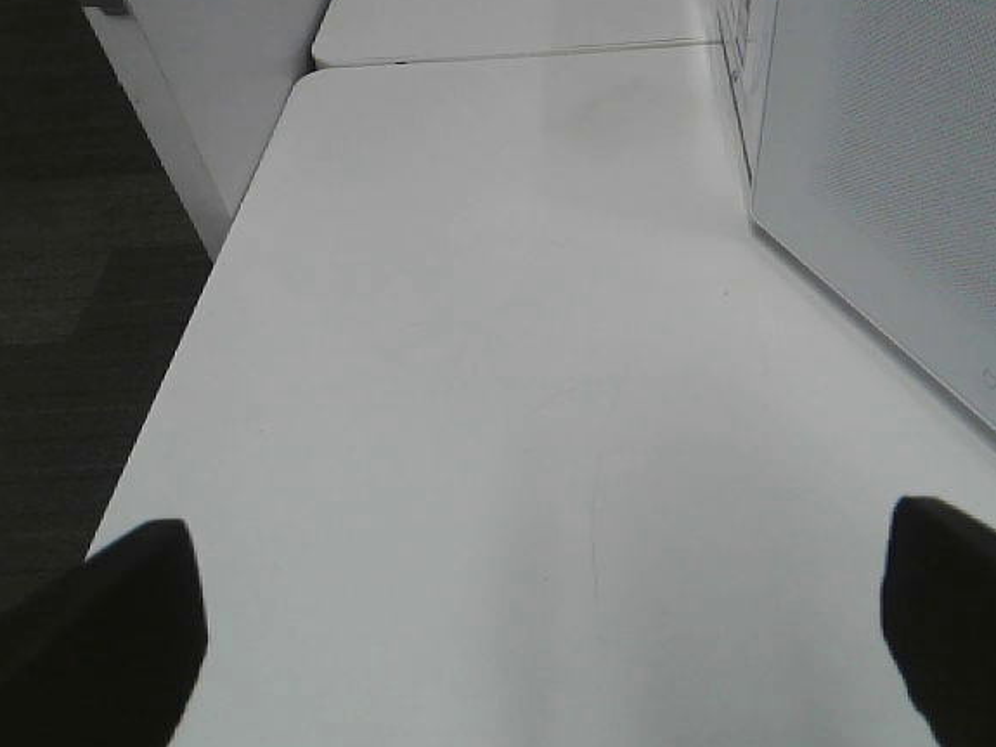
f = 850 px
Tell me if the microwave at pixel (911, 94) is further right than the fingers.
yep
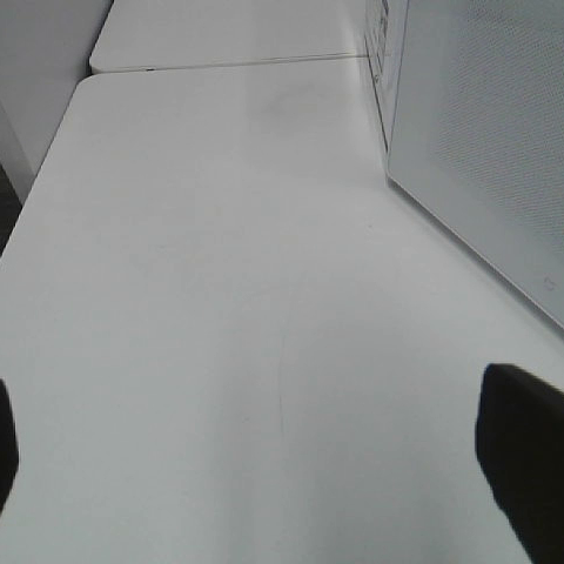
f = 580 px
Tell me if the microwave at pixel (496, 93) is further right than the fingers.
yep
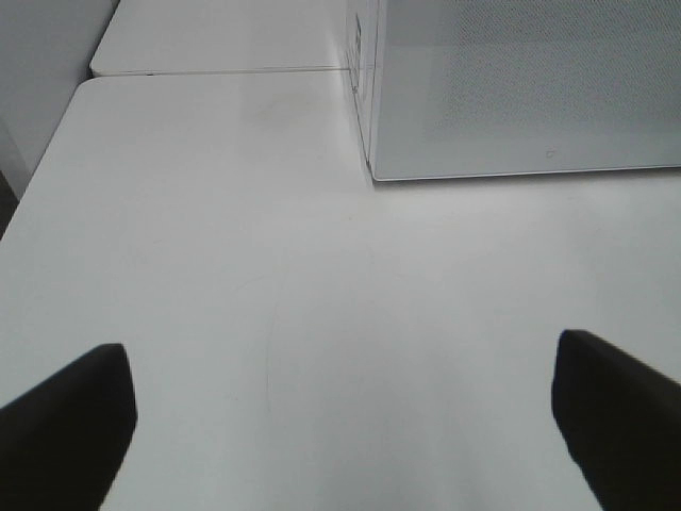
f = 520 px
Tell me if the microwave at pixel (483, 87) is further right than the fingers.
yep
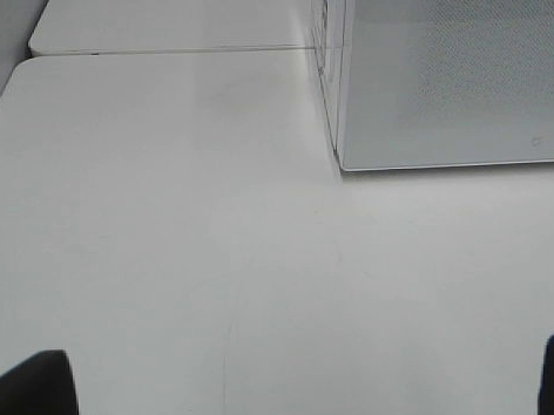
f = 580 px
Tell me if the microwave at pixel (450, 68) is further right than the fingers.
yep
